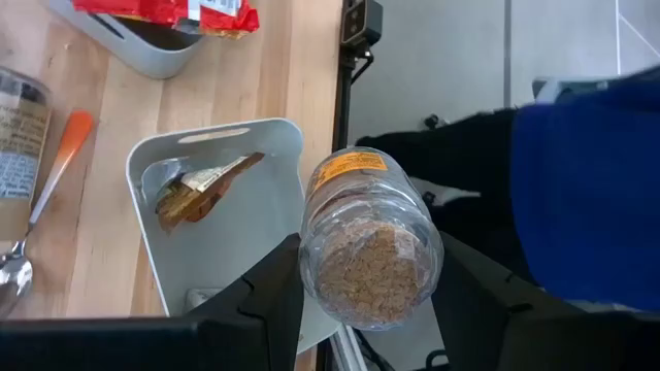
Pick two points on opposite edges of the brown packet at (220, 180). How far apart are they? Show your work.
Real span ≈ 8.2 cm
Endpoints: (157, 217), (263, 156)
Span in pixels = √((263 - 157)² + (217 - 156)²) = 122 px
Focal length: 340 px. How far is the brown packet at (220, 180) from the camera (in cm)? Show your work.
Depth = focal length · real span / span in pixels = 340 · 8.2 / 122 = 22.9 cm
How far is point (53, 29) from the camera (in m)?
0.27
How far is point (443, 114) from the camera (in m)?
1.70
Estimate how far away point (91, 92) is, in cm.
28.0
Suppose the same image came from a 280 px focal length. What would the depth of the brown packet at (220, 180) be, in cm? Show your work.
Depth = focal length · real span / span in pixels = 280 · 8.2 / 122 = 18.8 cm
